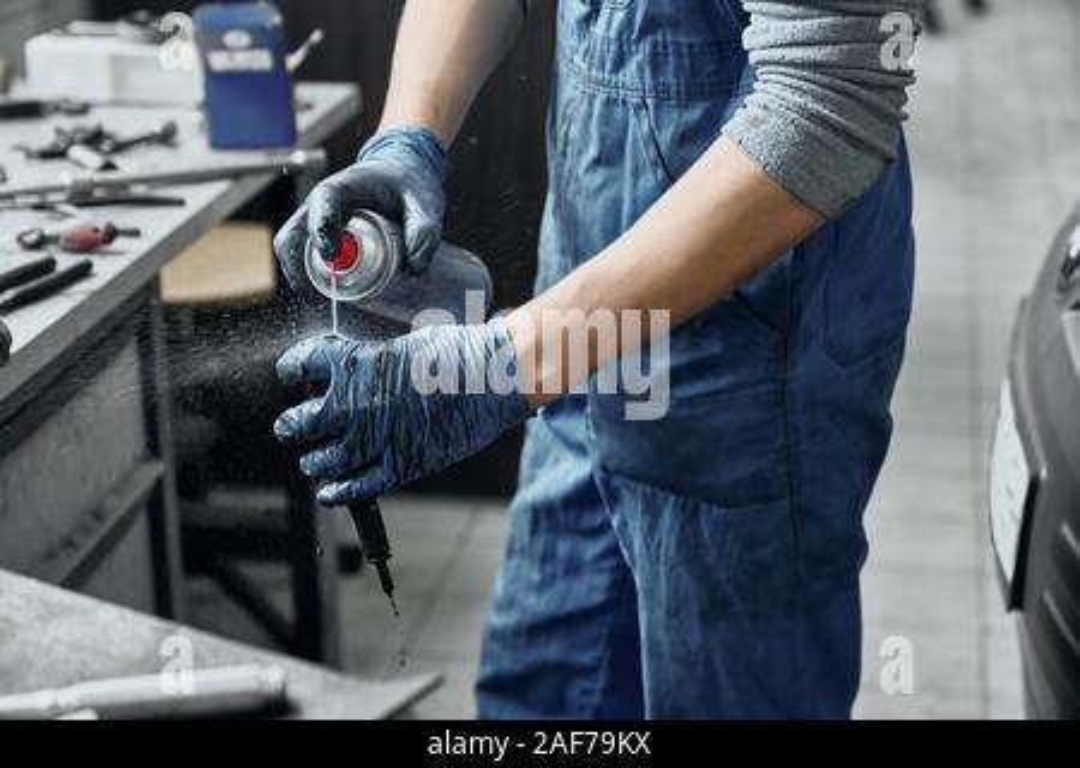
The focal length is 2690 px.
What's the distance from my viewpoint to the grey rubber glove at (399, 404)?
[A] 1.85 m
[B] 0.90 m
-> A
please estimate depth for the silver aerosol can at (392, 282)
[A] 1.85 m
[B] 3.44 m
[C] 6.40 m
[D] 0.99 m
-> A
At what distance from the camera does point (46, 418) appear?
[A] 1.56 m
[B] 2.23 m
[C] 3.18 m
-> B
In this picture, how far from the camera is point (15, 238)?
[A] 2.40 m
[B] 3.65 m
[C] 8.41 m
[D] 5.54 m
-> A
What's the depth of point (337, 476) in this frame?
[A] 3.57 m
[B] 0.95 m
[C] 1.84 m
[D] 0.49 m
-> C
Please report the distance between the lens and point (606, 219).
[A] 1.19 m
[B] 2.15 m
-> B
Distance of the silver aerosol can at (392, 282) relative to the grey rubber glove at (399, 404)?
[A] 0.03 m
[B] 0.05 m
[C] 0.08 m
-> C
